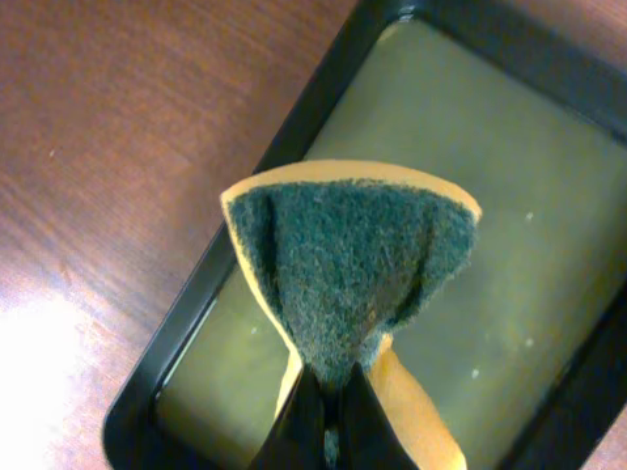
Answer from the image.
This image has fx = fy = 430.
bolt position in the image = not in the image
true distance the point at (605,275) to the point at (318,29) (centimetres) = 19.5
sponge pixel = (348,266)
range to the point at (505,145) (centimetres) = 21.1
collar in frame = no
